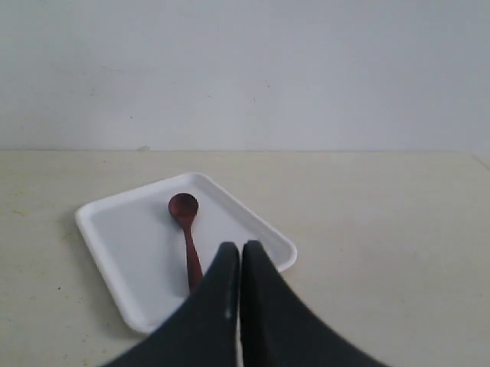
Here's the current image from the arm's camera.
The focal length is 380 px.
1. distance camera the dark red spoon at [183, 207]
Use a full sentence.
The distance from the camera to the dark red spoon at [183, 207] comes out to 0.512 m.
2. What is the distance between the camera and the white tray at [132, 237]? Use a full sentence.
The camera sees the white tray at [132, 237] at a depth of 0.472 m.
